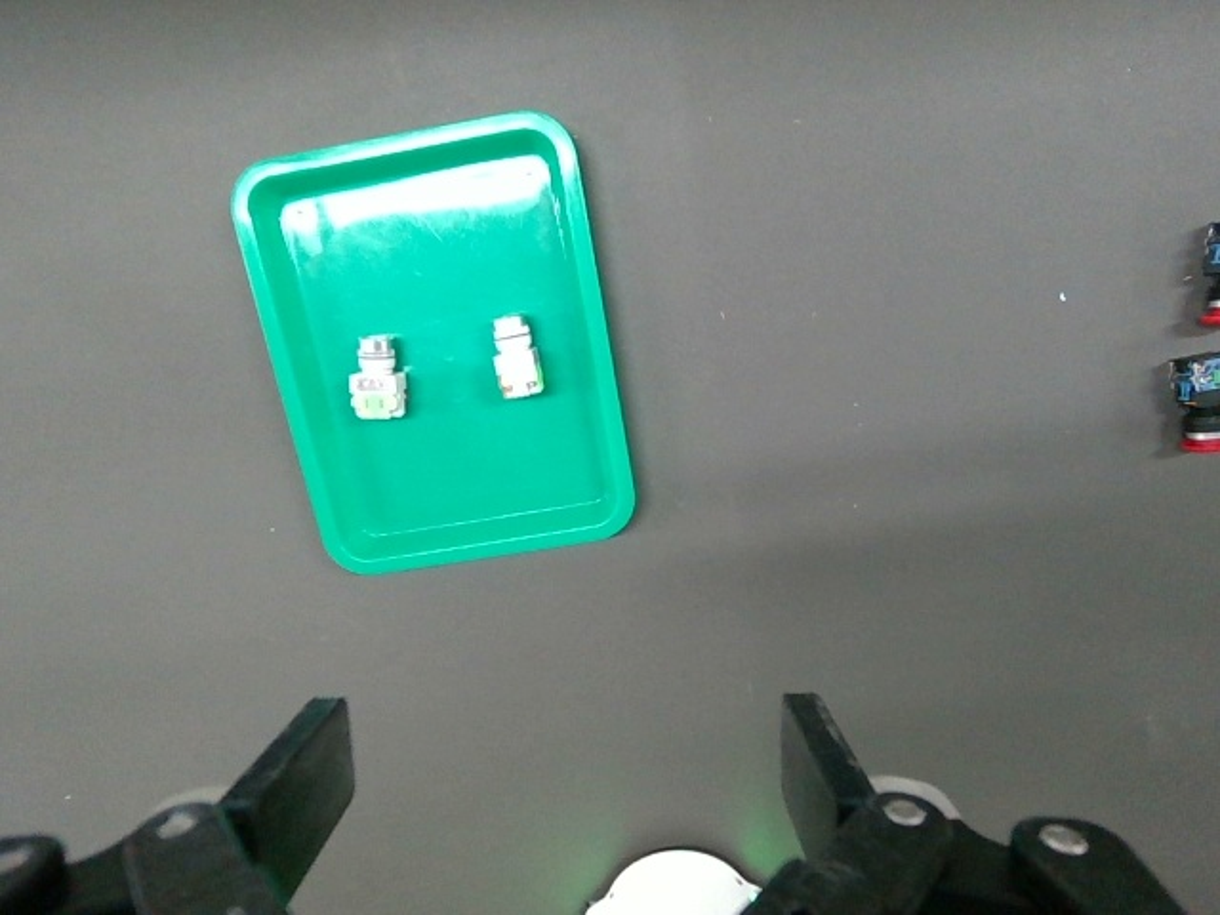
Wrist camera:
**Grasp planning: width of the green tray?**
26.3 centimeters.

